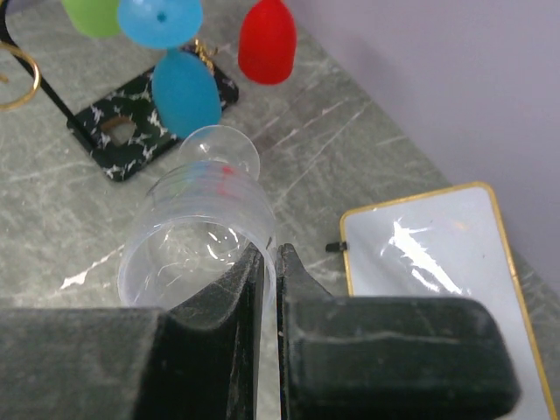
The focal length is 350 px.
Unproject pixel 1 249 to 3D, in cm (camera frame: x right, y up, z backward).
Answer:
(-41.7, -6.2, -49.8)

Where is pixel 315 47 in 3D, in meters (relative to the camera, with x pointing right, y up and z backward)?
(0.056, 0.312, -0.669)

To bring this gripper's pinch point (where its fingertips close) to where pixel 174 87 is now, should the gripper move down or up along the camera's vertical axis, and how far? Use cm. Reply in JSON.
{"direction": "up", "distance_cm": 15.1}

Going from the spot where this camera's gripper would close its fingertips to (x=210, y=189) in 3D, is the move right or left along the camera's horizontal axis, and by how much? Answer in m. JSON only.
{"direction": "left", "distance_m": 0.029}

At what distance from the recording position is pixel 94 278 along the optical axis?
0.50 m

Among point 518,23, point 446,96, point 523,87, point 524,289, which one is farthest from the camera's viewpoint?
point 524,289

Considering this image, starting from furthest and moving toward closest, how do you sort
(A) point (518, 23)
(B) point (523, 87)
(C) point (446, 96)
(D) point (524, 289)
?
1. (D) point (524, 289)
2. (C) point (446, 96)
3. (B) point (523, 87)
4. (A) point (518, 23)

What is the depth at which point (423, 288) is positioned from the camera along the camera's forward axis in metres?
0.45

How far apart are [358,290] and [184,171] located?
1.272ft

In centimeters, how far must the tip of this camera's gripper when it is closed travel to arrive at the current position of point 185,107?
30.8

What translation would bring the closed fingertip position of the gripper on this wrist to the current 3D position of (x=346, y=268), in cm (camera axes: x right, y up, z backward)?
(9.1, -7.3, -36.0)

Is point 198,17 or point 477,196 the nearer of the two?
point 198,17

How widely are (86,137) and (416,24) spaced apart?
50.8 cm

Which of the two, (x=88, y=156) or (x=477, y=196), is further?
(x=88, y=156)

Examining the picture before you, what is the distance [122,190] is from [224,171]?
0.44m

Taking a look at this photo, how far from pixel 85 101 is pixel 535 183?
28.21 inches

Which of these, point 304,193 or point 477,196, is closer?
point 477,196

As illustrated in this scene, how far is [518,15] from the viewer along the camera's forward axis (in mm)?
371

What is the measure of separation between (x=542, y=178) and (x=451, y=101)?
6.37 inches

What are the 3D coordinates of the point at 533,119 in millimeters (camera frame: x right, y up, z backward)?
(306, 109, -422)

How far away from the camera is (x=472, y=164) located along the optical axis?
0.54 meters

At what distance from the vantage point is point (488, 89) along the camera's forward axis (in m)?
0.45

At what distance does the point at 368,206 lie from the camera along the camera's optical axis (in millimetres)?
513

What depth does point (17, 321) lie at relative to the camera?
3.3cm

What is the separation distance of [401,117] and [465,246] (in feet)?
0.89

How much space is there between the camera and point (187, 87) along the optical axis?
38.4cm

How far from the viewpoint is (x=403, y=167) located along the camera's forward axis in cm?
60.2
